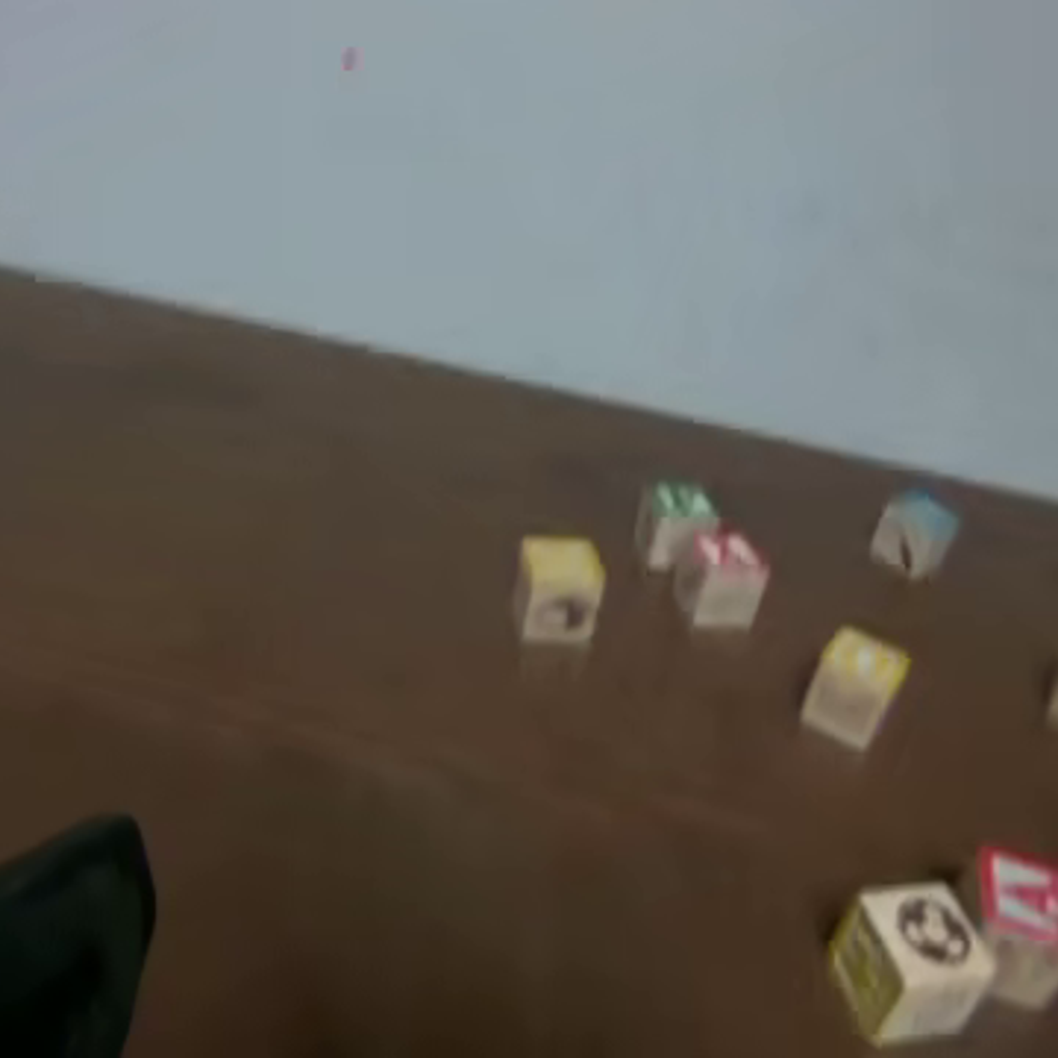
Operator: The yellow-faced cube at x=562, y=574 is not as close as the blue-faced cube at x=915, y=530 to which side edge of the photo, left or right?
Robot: right
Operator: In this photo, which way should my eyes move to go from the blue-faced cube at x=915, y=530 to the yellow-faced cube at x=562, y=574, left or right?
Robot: left
